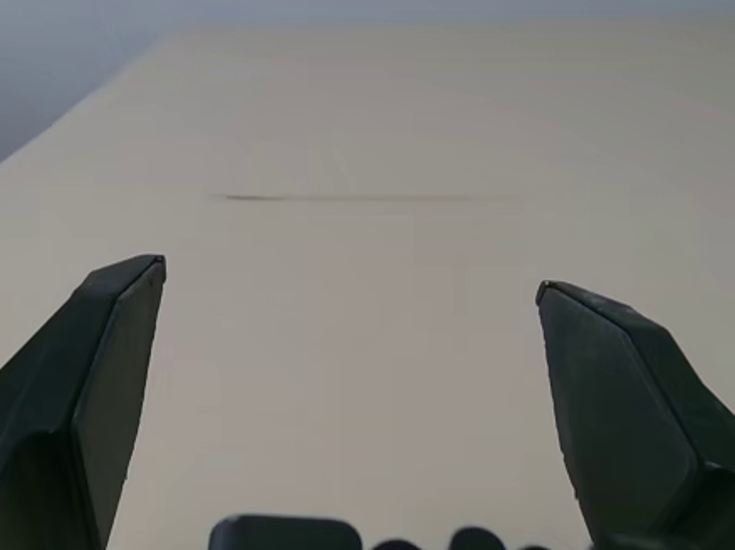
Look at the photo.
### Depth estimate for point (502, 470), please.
About 21.5 cm

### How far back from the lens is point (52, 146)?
About 51.6 cm

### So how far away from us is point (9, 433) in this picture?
About 7.2 cm

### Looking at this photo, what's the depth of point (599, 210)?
About 35.8 cm

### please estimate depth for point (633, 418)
About 9.3 cm

